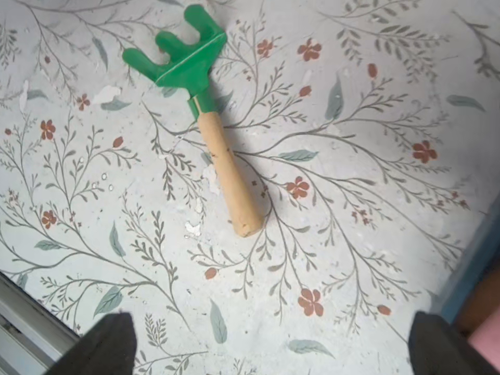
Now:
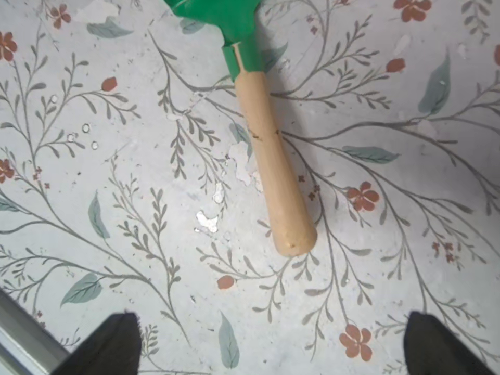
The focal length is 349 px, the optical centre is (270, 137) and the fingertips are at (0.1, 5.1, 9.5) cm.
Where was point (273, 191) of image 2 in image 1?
[228, 192]
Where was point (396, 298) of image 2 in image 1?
[333, 260]
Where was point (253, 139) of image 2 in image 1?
[213, 159]
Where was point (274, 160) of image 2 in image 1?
[227, 170]
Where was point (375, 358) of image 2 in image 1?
[326, 312]
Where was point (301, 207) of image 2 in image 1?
[250, 201]
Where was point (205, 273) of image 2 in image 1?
[195, 269]
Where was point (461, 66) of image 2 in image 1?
[348, 83]
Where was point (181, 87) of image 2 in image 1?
[166, 134]
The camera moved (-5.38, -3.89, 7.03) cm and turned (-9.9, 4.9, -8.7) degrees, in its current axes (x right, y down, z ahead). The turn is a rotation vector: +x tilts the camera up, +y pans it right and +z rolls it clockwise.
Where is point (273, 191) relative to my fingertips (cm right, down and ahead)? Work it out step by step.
Same point in image 1: (228, 192)
Lens distortion: small
With the camera's turn undone = (228, 192) rotated by (9.9, -4.9, 8.7) degrees = (195, 123)
Shift in x = 195 - 273 = -78 px
Pixels from centre = 195 - 270 = -75 px
Depth = (focal length * move right - pixels from centre * move ahead) / shift = (349 * (-5.38) - (-75) * 7.03) / (-78) = (-1877.62 - (-527.25)) / (-78) = -1350.37 / (-78) = 17.3 cm
Right of the camera ~ 0.2 cm
Down from the camera ~ 2.5 cm
Offset = (right, down, depth) - fingertips = (0.2, 2.5, 17.3) - (0.1, 5.1, 9.5) = (0.1, -2.6, 7.8) cm
If I closed now, would that point be between the fingertips? no
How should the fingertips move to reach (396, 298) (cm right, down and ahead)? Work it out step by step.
Same point in image 1: (333, 260)
Lens distortion: small
With the camera's turn undone = (333, 260) rotated by (9.9, -4.9, 8.7) degrees = (287, 200)
Shift in x = 287 - 396 = -109 px
Pixels from centre = 287 - 270 = 17 px
Depth = (focal length * move right - pixels from centre * move ahead) / shift = (349 * (-5.38) - 17 * 7.03) / (-109) = (-1877.62 - 119.51) / (-109) = -1997.13 / (-109) = 18.3 cm
Right of the camera ~ 6.6 cm
Down from the camera ~ 7.9 cm
Offset = (right, down, depth) - fingertips = (6.6, 7.9, 18.3) - (0.1, 5.1, 9.5) = (6.5, 2.8, 8.8) cm
If I closed now, would that point be between the fingertips? no
